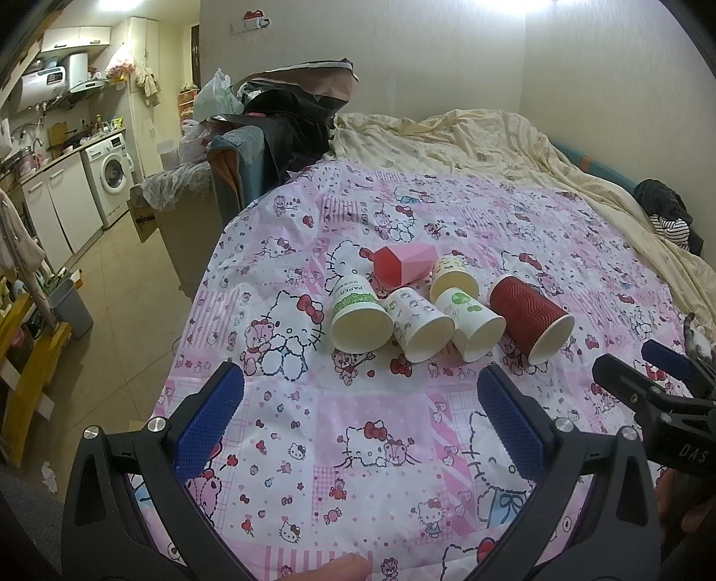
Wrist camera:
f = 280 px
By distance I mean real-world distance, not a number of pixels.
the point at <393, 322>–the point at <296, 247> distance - 25.3 centimetres
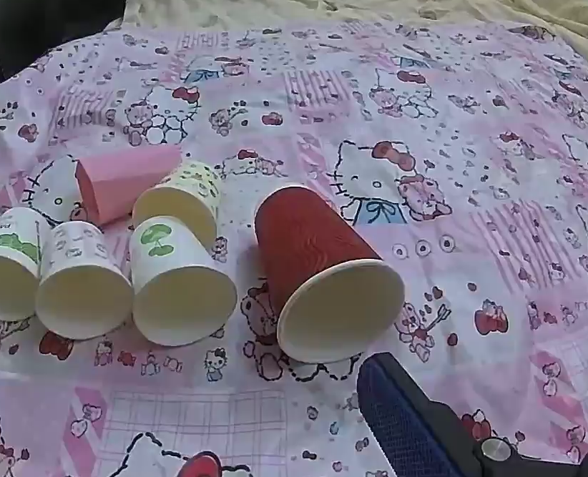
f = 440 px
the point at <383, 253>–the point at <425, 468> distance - 30.1 centimetres
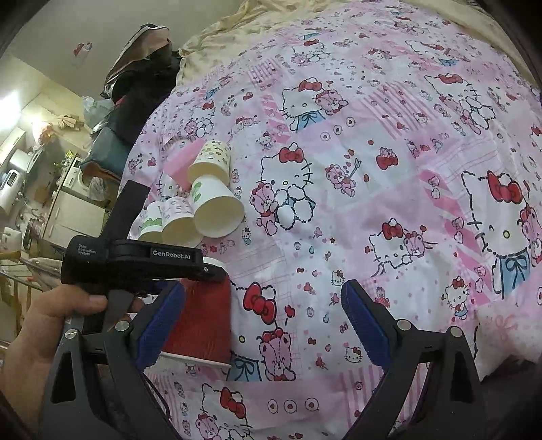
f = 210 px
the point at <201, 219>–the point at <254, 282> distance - 10.6 centimetres
